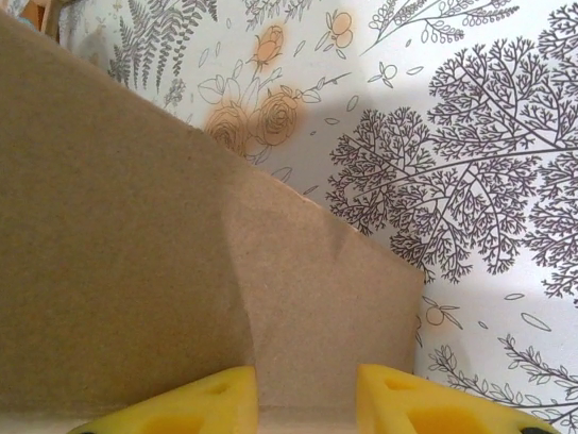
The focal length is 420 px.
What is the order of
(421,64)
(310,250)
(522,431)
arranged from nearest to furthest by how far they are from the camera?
(522,431) → (310,250) → (421,64)

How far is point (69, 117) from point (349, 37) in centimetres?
14.4

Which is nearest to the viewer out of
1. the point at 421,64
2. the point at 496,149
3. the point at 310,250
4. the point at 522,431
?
the point at 522,431

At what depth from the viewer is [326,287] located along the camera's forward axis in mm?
114

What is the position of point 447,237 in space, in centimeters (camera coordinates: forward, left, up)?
(14.9, -5.8, -0.8)

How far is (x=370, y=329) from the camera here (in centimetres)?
13.0

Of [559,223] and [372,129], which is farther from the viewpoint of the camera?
[372,129]

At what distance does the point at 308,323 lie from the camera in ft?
0.357

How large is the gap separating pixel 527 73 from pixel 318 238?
0.090 metres

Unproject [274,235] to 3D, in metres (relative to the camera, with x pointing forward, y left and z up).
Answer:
(0.101, 0.003, -0.005)

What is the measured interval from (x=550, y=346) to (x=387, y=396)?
8.3cm

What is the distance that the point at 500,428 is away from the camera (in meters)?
0.061

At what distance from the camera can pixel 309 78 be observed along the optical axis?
196 millimetres

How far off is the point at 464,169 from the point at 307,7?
0.112 metres

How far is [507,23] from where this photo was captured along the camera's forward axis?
0.455 feet

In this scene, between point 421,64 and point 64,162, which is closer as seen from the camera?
point 64,162

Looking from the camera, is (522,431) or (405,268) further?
(405,268)

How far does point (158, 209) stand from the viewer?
0.260 feet

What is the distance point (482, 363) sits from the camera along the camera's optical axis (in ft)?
0.452

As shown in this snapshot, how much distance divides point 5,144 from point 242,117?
170mm

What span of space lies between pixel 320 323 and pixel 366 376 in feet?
0.101

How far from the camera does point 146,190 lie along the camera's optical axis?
0.078m

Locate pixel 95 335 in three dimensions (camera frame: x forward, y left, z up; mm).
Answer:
(71, 33, -20)
